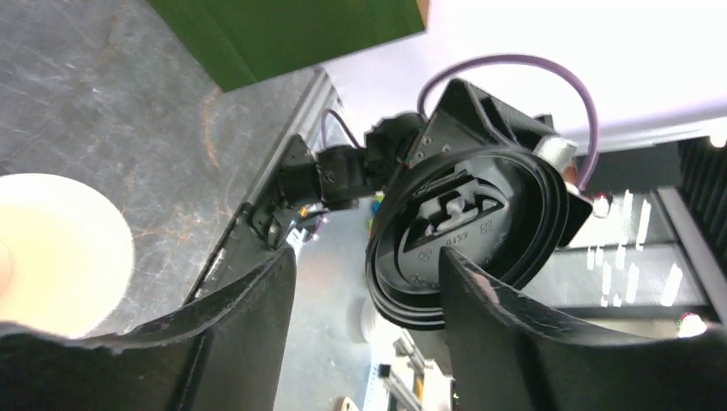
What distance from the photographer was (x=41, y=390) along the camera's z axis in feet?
0.120

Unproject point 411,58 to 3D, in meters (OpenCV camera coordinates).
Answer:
(0.082, -0.283, 0.706)

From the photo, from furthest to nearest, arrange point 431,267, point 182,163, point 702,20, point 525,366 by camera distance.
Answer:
1. point 702,20
2. point 182,163
3. point 431,267
4. point 525,366

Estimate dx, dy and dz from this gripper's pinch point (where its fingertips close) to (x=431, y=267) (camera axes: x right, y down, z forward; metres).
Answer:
(0.031, 0.010, 0.022)

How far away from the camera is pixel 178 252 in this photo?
384 mm

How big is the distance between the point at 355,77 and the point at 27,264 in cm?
65.9

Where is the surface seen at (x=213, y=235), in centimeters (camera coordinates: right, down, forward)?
(-18.1, 3.3, 43.1)

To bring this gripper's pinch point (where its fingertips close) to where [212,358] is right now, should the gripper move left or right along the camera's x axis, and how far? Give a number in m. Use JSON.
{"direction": "left", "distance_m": 0.026}

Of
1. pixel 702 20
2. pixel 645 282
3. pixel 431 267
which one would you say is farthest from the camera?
pixel 645 282

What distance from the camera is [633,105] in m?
0.696

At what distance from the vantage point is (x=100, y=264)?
8.53 inches

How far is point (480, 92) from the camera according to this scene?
0.215 m

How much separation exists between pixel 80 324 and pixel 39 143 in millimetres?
170

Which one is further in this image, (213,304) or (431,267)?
(431,267)

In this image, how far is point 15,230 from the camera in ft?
0.589

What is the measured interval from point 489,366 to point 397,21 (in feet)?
1.183

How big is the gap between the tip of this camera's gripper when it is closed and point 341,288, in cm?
56.8

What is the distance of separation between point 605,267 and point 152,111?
15.483 feet

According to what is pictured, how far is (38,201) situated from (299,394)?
44.9cm

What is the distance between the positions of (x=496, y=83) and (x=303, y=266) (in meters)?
0.492

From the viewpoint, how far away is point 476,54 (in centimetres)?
67.8

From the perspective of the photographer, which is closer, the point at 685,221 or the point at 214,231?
the point at 214,231

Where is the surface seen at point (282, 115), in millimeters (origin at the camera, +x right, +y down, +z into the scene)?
(-139, -146, 591)

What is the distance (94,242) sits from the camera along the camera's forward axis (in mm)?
216

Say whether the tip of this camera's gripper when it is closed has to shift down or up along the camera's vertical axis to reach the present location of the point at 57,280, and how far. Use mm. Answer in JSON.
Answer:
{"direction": "down", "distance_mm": 20}

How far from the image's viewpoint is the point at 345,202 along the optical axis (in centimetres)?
51.0
